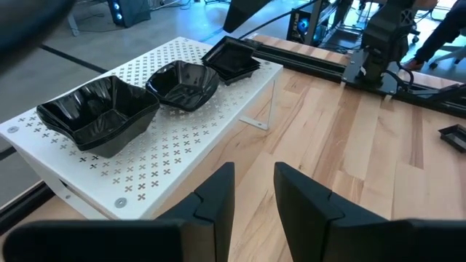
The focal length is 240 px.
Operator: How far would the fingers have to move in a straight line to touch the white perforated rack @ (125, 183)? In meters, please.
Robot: 0.151 meters.
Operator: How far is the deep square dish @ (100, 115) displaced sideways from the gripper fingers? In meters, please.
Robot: Left: 0.162 meters.
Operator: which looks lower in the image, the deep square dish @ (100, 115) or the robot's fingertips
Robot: The robot's fingertips.
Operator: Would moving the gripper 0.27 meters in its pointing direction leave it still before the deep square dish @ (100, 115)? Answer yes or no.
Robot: No.
